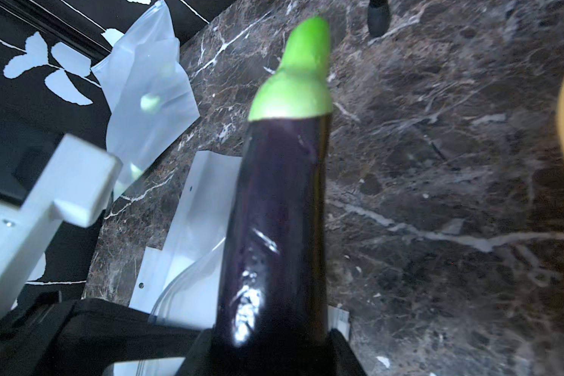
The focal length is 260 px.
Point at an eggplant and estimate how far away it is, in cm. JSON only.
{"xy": [271, 328], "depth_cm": 6.6}
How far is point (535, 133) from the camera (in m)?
0.145
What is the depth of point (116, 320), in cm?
11.4
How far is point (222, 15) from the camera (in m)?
0.453
